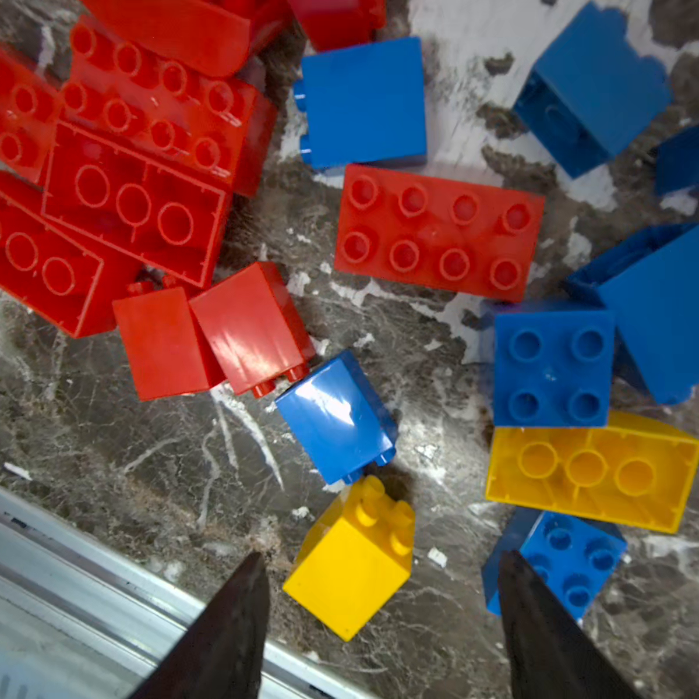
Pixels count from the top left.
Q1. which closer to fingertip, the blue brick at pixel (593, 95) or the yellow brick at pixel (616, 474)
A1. the yellow brick

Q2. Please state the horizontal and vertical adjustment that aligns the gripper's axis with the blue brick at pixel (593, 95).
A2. 5.5 cm to the right, 9.8 cm up

